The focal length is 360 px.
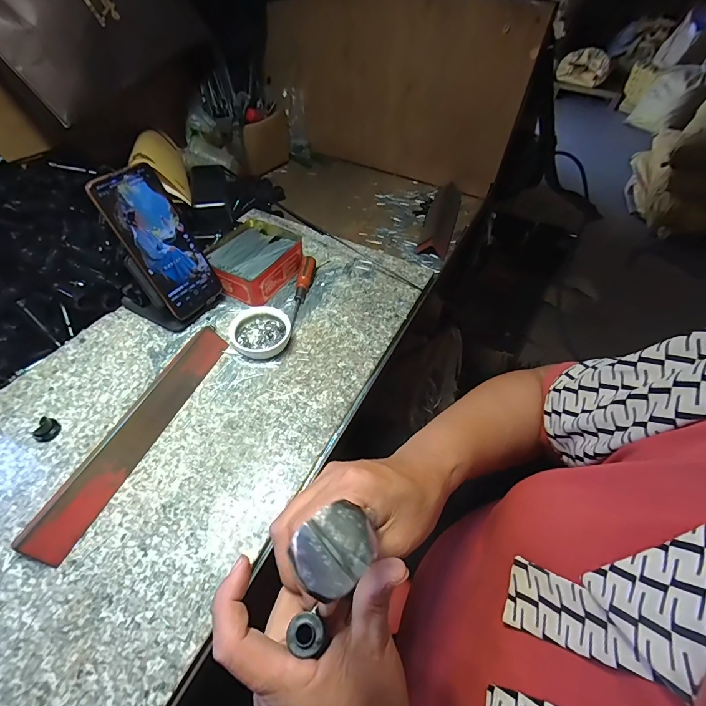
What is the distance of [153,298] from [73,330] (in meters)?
0.148

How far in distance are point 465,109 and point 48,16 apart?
2.293 ft

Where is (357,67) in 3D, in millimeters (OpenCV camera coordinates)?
(8, -590, 752)

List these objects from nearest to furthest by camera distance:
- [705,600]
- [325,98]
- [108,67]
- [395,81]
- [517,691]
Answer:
[705,600]
[517,691]
[108,67]
[395,81]
[325,98]

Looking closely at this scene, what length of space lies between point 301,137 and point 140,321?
2.043 ft

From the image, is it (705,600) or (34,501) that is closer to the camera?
(705,600)

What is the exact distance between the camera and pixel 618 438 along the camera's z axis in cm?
24.3

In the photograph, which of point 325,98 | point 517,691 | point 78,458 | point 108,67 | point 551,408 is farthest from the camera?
point 325,98

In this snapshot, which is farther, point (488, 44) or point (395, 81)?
point (395, 81)

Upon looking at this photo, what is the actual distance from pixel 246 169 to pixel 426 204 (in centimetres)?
37.9

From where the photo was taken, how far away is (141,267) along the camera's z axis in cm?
42.0

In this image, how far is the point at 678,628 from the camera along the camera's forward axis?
0.154 meters

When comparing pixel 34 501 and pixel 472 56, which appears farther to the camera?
pixel 472 56

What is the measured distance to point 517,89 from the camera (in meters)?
0.682

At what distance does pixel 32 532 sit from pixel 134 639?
0.122 metres

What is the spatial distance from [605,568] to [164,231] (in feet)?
1.655

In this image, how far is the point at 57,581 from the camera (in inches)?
11.76

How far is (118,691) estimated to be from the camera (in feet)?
0.848

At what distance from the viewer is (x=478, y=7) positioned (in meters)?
0.575

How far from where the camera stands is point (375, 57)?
0.721 metres

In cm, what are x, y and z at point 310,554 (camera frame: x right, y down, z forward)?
(-1.1, 5.4, 9.7)

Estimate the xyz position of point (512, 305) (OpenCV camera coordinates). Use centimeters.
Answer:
(77.8, -23.0, 177.8)

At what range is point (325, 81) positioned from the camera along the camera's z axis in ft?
2.646
